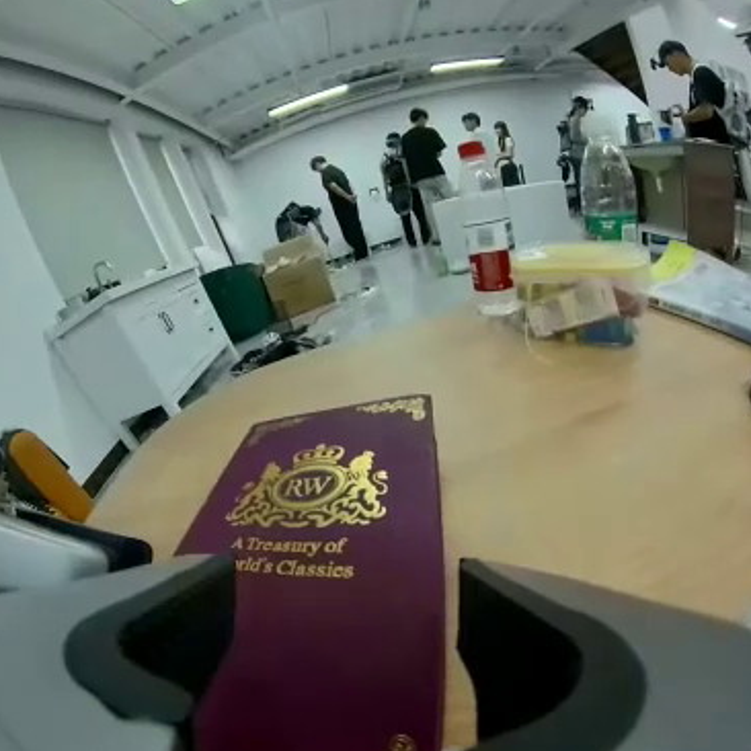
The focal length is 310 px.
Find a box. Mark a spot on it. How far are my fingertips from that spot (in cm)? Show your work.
Where the fingertips would meet: at (325, 552), depth: about 10.7 cm
Box: at (296, 280), depth: about 265.8 cm
Forward = object depth - fingertip depth = 265.8 - 10.7 = 255.1 cm
Right of the fingertips: about -42.4 cm
Down from the fingertips: about -120.3 cm
Straight-line distance = sqrt(forward^2 + right^2 + down^2) = sqrt(255.1^2 + (-42.4)^2 + (-120.3)^2) = 285.2 cm
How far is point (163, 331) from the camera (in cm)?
151.0
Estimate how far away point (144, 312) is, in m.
1.379
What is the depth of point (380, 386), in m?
0.333
